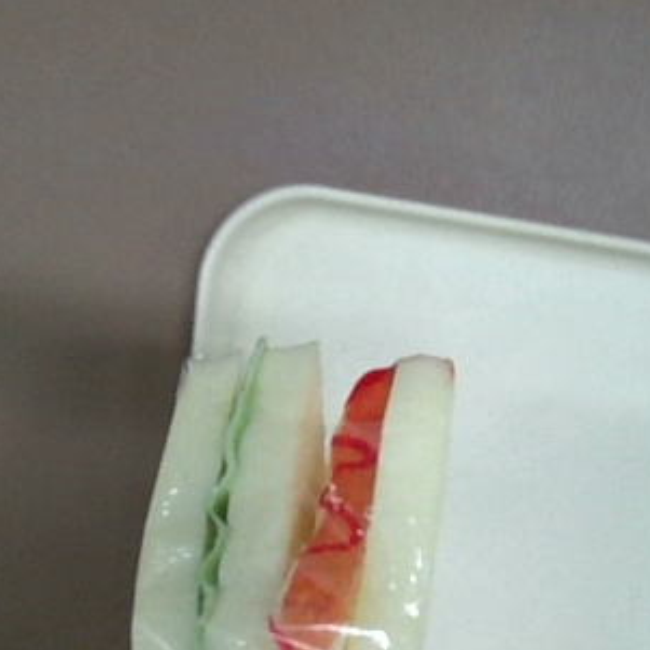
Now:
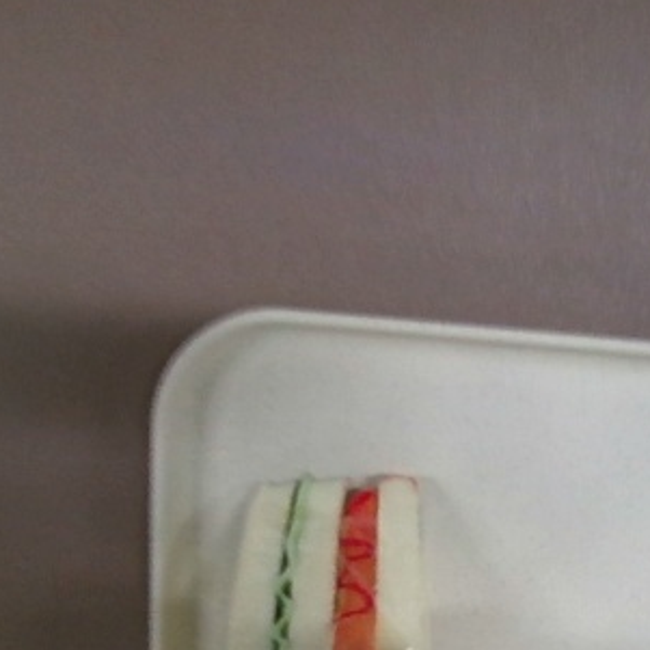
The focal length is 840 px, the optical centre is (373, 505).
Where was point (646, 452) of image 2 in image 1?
[621, 340]
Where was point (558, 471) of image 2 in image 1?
[545, 352]
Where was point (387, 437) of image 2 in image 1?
[401, 311]
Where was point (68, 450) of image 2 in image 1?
[115, 305]
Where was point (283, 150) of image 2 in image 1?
[330, 47]
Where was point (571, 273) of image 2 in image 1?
[568, 178]
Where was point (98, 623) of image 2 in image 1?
[129, 467]
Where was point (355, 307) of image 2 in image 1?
[381, 194]
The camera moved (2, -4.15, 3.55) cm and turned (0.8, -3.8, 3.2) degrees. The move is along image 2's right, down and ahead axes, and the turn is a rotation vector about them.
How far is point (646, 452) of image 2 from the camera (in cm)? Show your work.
Same point in image 1: (621, 340)
Lens distortion: small
With the camera's turn undone = (621, 340) rotated by (-0.8, 3.8, -3.2) degrees = (672, 333)
Shift in y = 333 - 452 = -119 px
Pixels from centre = 333 - 505 = -172 px
Depth = (focal length · move down - pixels from centre · move ahead) / shift = (840 · (-4.15) - (-172) · 3.55) / (-119) = (-3486 - (-610.6)) / (-119) = -2875.4 / (-119) = 24.2 cm
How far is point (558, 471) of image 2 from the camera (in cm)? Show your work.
Same point in image 1: (545, 352)
Lens distortion: small
With the camera's turn undone = (545, 352) rotated by (-0.8, 3.8, -3.2) degrees = (595, 351)
Shift in y = 351 - 471 = -120 px
Pixels from centre = 351 - 505 = -154 px
Depth = (focal length · move down - pixels from centre · move ahead) / shift = (840 · (-4.15) - (-154) · 3.55) / (-120) = (-3486 - (-546.7)) / (-120) = -2939.3 / (-120) = 24.5 cm
